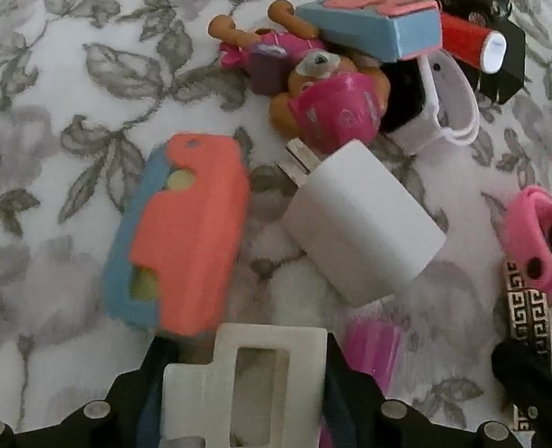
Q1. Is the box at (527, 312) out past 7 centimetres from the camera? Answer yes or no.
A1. yes

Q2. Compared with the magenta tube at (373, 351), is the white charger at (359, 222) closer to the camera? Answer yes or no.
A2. yes

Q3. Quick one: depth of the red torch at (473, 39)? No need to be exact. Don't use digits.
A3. thirteen centimetres

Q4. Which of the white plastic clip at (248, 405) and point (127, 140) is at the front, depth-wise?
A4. the white plastic clip at (248, 405)

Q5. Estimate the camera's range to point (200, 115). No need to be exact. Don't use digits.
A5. fifteen centimetres

